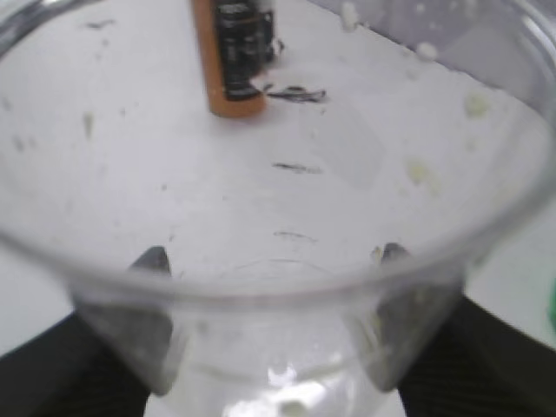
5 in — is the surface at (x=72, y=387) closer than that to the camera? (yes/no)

Yes.

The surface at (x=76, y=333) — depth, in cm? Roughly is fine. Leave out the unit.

8

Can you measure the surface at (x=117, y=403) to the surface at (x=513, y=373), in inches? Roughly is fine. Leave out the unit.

3

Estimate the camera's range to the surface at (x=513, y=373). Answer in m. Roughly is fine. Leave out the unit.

0.06

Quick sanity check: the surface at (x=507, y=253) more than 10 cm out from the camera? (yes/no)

Yes.

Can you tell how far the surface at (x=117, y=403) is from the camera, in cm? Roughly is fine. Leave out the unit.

8

